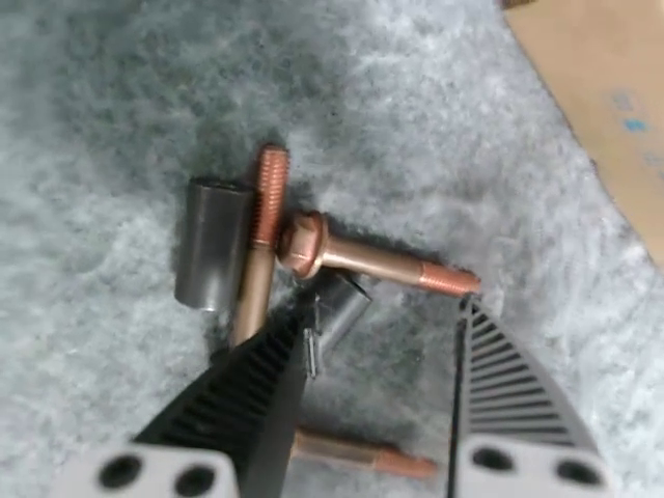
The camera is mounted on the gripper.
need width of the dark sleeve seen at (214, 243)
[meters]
0.017 m.
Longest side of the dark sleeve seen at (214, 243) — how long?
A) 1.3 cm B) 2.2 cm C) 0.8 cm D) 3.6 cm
D) 3.6 cm
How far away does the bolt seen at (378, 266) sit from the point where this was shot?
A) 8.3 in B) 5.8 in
B) 5.8 in
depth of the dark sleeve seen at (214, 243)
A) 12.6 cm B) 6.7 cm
A) 12.6 cm
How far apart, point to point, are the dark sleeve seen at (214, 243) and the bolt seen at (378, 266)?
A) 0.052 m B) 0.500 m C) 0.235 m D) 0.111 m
A) 0.052 m
